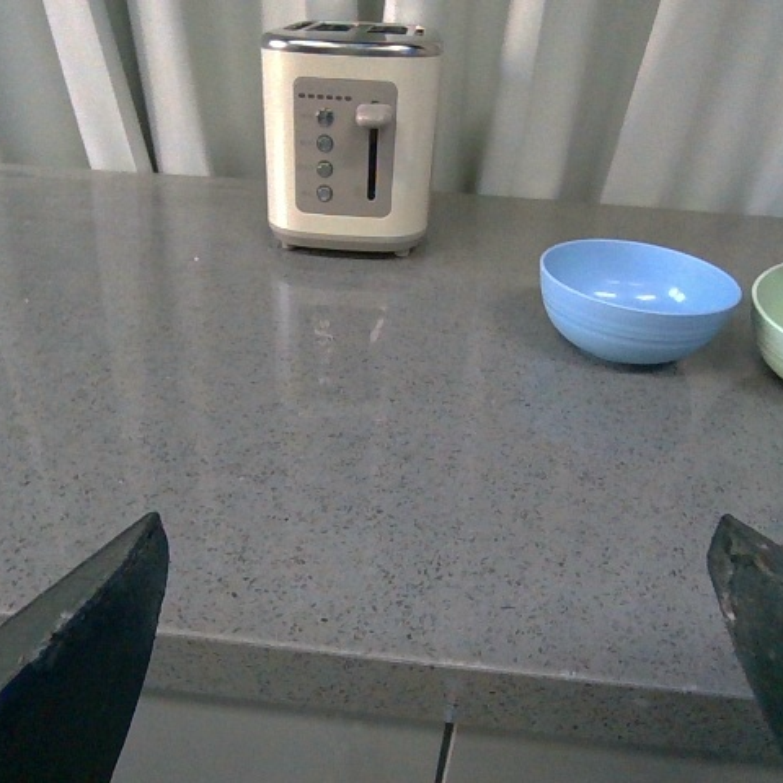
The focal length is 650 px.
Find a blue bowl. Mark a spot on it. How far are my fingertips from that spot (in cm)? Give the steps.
Where the fingertips would meet: at (428, 538), depth ~ 10.2 cm
Blue bowl: at (656, 289), depth ~ 49.8 cm
Forward = object depth - fingertip depth = 49.8 - 10.2 = 39.6 cm
Right of the fingertips ~ 21.0 cm
Down from the fingertips ~ -10.7 cm
Distance = sqrt(forward**2 + right**2 + down**2) = sqrt(39.6**2 + 21.0**2 + (-10.7)**2) = 46.1 cm
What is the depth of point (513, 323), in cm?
50.3
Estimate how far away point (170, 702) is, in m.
0.274
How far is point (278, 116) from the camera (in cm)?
54.6
